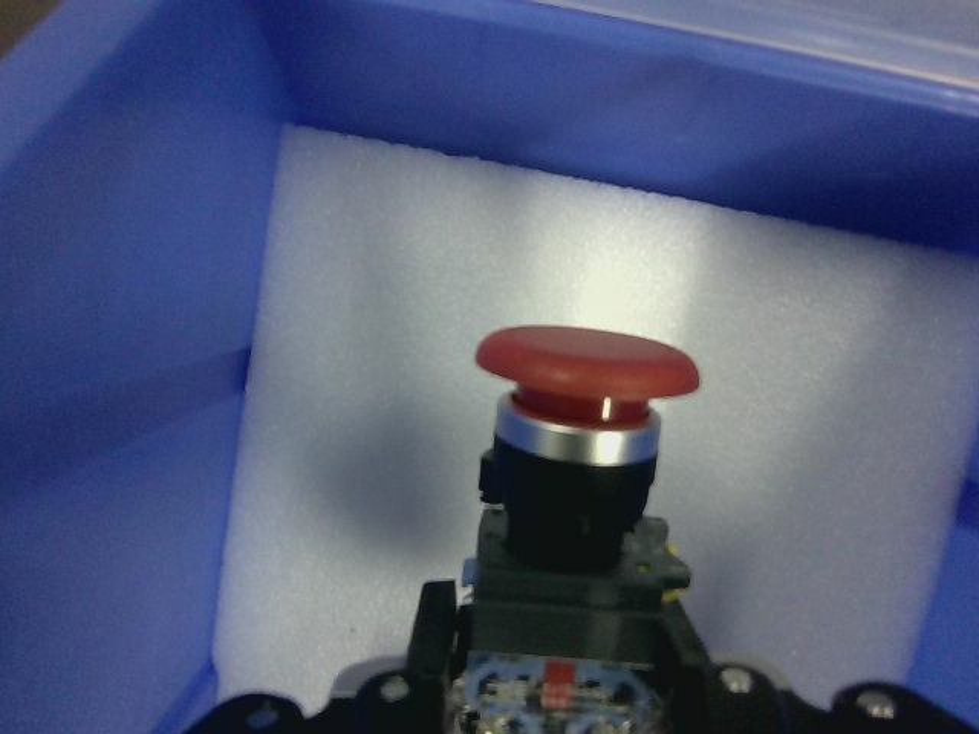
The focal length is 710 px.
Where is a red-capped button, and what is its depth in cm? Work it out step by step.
Pixel: (589, 375)
Edges: (481, 365), (697, 386)
Apparent size = √((697 − 481)² + (386 − 365)²) = 217 px
Physical size ≈ 4.0 cm
Distance = focal length × physical size ÷ apparent size = 710 × 4.0 ÷ 217 = 13.1 cm
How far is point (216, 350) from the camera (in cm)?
14.9
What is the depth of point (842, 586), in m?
0.177
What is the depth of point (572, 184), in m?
0.166
